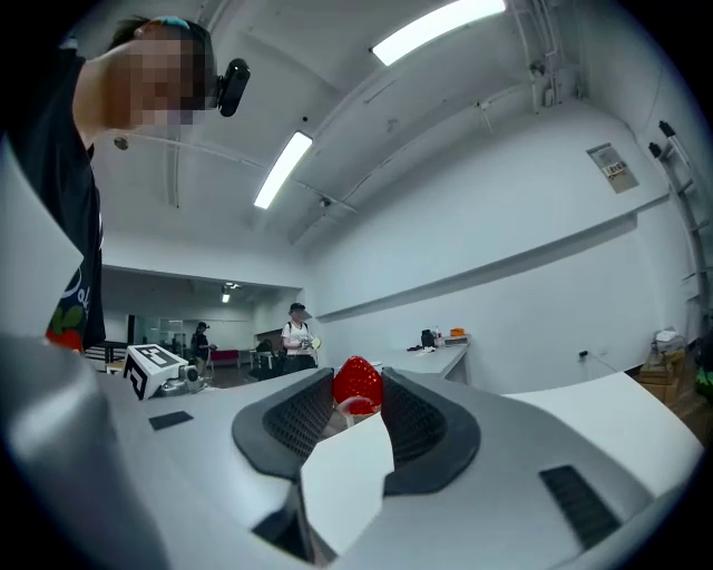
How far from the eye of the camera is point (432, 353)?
1432 mm

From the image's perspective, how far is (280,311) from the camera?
4.87 m

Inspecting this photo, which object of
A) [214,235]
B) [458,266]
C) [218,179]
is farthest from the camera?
[214,235]

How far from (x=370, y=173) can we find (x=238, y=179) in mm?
1951

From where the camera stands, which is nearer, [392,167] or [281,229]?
[392,167]

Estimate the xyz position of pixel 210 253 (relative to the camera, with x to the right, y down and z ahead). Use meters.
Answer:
(-2.483, -0.523, 2.276)

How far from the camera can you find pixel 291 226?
127.76 inches

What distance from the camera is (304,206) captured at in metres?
2.78

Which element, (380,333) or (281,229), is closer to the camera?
(380,333)

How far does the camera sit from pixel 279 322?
4917 millimetres

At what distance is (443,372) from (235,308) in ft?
25.49

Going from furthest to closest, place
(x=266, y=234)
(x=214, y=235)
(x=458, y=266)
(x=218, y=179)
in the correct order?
(x=266, y=234) > (x=214, y=235) > (x=218, y=179) > (x=458, y=266)

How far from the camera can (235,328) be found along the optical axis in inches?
235.20

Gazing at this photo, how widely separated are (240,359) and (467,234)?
26.302 feet

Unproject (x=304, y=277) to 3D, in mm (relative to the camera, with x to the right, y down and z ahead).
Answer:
(-1140, -141, 3541)

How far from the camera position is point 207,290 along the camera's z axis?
5521mm

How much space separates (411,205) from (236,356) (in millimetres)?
7729

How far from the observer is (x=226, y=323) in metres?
5.78

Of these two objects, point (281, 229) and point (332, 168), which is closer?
point (332, 168)

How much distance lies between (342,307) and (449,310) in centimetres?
169.9

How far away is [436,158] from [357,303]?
2384 millimetres

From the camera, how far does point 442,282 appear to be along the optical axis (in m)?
1.82

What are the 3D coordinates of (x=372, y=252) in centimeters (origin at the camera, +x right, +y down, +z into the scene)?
(22.8, -48.1, 247.9)
